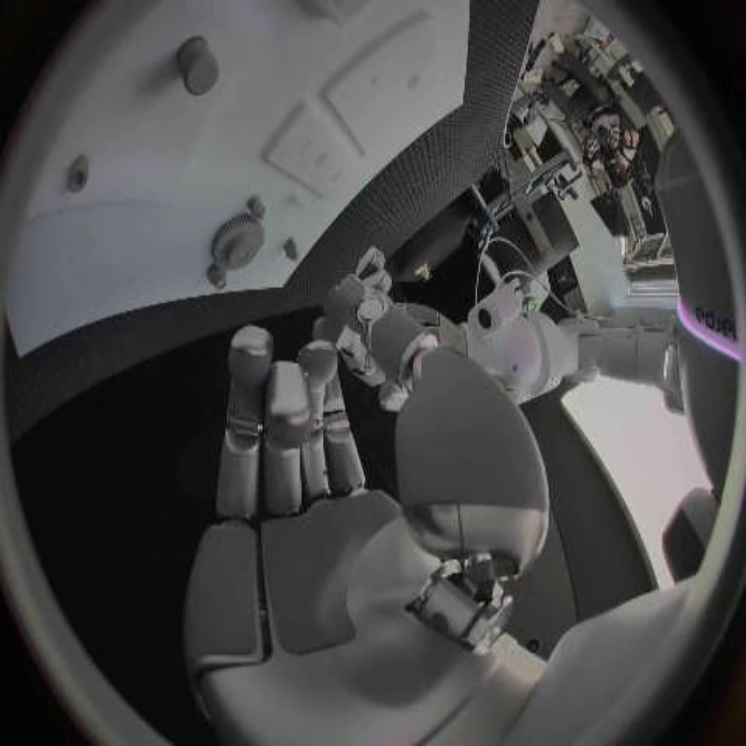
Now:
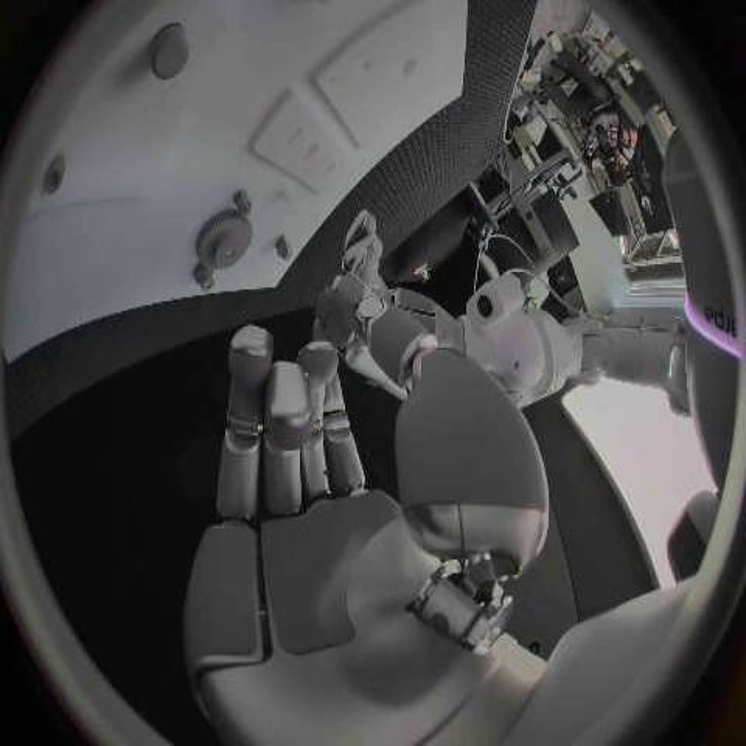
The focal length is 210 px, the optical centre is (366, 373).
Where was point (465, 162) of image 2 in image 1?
[466, 164]
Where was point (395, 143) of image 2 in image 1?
[398, 151]
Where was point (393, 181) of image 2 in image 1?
[396, 185]
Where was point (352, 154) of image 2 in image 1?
[358, 162]
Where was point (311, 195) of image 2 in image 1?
[319, 200]
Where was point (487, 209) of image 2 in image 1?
[487, 209]
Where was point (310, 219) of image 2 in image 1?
[317, 223]
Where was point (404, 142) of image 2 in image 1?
[408, 148]
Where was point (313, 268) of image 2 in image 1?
[318, 269]
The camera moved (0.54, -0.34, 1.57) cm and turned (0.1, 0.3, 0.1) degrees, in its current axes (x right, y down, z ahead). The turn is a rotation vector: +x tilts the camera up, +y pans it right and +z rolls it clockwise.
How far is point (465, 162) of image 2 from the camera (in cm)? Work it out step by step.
In image 1: (466, 164)
Lens distortion: too large to triangulate
Estimated depth ≈ 35.6 cm
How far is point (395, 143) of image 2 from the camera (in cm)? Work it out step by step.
In image 1: (398, 151)
Lens distortion: too large to triangulate
Estimated depth ≈ 21.2 cm
